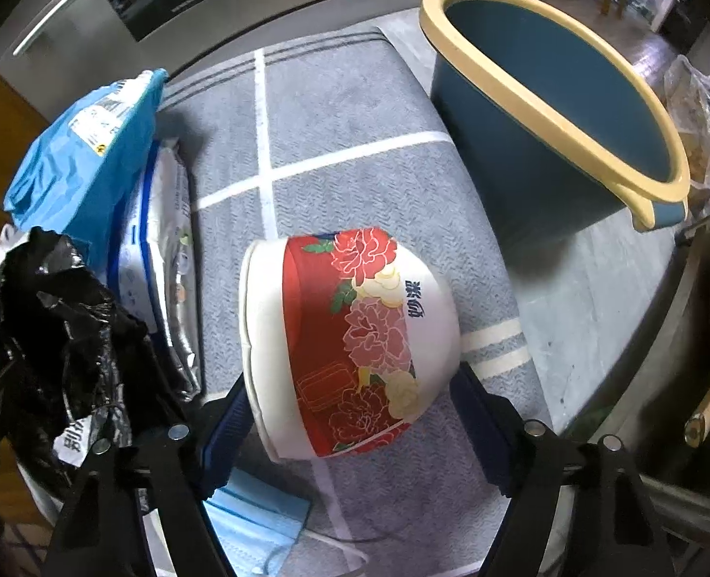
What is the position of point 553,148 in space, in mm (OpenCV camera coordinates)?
(100, -71, 114)

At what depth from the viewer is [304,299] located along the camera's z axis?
10.8 cm

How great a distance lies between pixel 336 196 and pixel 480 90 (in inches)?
3.86

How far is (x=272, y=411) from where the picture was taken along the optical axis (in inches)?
3.80

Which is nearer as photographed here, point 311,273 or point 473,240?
point 311,273

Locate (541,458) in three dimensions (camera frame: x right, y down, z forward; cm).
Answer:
(4.9, 4.4, 5.7)

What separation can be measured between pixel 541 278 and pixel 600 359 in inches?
6.56

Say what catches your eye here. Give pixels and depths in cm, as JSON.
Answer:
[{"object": "blue bucket", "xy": [551, 94], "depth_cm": 24.4}, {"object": "blue face mask", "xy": [256, 521], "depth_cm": 9.9}, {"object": "silver pouch", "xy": [168, 245], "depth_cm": 12.7}, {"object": "red flowered paper bowl", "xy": [348, 337], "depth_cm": 10.5}]

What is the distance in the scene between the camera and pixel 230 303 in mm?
142

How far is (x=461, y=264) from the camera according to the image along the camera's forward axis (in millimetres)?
136

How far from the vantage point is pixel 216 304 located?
0.470 ft

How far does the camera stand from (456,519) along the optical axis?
0.110 meters

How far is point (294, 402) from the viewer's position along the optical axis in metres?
0.099

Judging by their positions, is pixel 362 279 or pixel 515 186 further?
pixel 515 186

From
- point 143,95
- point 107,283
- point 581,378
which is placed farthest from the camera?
point 581,378

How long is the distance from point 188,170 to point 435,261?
0.531ft

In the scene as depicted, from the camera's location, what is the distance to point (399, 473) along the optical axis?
11.8 centimetres

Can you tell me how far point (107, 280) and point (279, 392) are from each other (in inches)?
4.44
